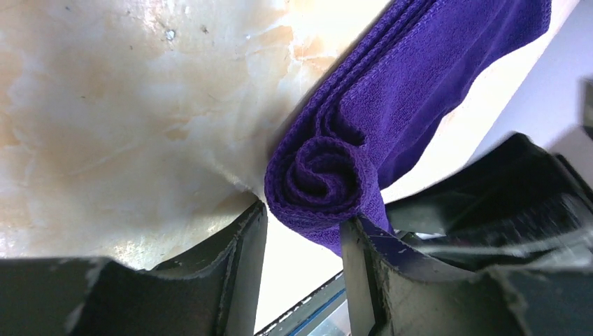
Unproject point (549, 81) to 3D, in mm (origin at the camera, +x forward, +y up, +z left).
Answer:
(622, 180, -517)

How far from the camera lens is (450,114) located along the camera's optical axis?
1.047ft

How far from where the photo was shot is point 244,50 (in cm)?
9.3

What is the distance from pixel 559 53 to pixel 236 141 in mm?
769

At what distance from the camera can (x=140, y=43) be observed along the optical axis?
0.234 ft

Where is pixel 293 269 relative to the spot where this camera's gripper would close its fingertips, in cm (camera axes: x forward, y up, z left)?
(9.2, -6.2, 0.6)

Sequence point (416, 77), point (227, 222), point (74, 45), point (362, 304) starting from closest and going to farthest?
point (74, 45)
point (362, 304)
point (227, 222)
point (416, 77)

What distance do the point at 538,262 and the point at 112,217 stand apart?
0.708 feet

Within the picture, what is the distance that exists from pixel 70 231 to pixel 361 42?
126 mm

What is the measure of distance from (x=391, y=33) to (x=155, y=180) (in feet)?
0.379

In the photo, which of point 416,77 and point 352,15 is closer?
point 352,15

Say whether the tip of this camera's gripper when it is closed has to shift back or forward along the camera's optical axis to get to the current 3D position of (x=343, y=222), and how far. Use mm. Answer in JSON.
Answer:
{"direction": "back", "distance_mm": 21}

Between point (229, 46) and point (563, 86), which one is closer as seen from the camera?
point (229, 46)

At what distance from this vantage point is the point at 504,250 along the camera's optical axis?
17.3 centimetres

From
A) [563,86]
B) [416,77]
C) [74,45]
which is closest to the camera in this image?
[74,45]

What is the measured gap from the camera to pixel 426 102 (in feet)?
0.640

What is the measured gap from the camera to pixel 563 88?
609 mm

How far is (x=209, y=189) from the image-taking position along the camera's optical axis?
11.7 cm

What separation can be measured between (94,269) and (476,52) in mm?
248

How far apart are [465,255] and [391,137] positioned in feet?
0.300

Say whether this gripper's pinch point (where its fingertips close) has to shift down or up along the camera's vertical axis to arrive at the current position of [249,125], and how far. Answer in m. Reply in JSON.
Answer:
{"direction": "up", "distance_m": 0.035}

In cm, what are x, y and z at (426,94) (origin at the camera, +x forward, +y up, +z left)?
(18.0, 4.4, -7.5)

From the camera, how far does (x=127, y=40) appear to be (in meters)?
0.069

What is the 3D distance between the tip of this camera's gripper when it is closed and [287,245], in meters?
0.066

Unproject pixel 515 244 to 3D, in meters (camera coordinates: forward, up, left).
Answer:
(0.169, -0.043, -0.121)

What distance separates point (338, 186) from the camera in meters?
0.128
